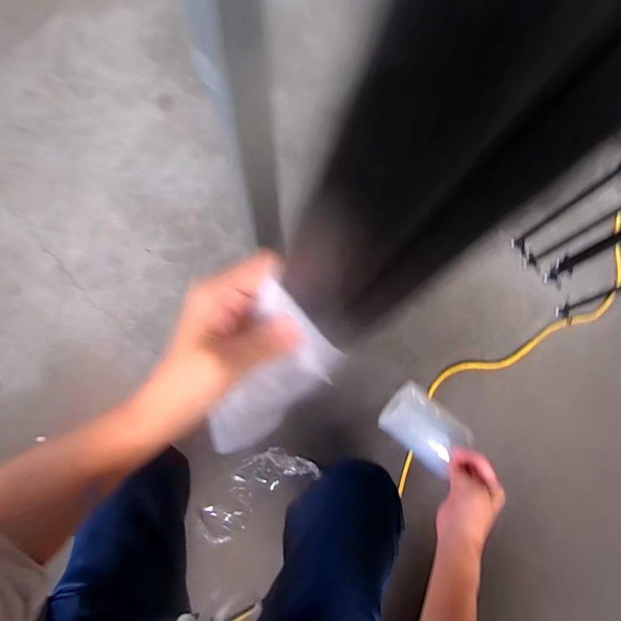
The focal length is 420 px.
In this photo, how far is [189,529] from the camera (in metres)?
0.859

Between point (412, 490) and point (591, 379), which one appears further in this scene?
point (591, 379)

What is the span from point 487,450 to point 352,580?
0.529 m

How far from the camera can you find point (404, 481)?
0.899 meters

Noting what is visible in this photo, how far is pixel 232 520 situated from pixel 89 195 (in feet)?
2.889

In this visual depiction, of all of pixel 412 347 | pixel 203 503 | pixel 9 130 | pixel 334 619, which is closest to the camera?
pixel 334 619

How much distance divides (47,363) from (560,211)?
1.075 metres

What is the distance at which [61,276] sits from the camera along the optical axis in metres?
1.034

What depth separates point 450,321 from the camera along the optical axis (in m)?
1.023

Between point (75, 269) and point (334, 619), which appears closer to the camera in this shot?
point (334, 619)

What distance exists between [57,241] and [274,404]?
40.40 inches

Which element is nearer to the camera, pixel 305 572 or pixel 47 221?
pixel 305 572

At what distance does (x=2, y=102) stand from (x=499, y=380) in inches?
60.01

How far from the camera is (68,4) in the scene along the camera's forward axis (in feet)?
4.179

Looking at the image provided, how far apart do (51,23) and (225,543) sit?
1535mm

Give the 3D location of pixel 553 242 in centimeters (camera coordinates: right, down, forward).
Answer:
(31.9, -9.0, 54.6)

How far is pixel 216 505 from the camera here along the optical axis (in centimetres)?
90.9

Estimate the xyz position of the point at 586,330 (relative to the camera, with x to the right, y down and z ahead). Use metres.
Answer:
(0.692, 0.049, 1.044)

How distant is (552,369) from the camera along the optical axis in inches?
41.00

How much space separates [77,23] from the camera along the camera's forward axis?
4.182 ft

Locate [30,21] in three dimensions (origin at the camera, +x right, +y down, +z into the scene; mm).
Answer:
(-838, -867, 1247)

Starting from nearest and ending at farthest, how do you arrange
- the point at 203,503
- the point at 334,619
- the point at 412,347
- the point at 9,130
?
the point at 334,619
the point at 203,503
the point at 412,347
the point at 9,130

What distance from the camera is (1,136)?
1154mm
